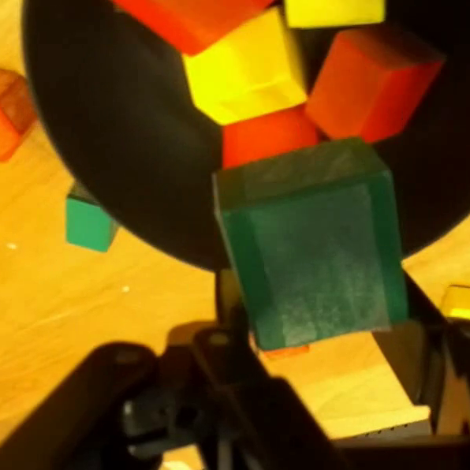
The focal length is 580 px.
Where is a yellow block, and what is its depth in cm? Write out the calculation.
Position in the image: (247, 67)
Edges: (188, 83), (296, 53)
Size in pixels = √((296 − 188)² + (83 − 53)²) = 112 px
True size ≈ 4.2 cm
Depth = focal length × true size / size in pixels = 580 × 4.2 / 112 = 21.8 cm
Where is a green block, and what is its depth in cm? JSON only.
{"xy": [321, 256], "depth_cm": 13.5}
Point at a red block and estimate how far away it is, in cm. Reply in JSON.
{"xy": [372, 83], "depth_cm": 20.6}
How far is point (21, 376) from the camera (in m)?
0.483
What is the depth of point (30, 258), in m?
0.377
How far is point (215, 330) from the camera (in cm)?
12.9
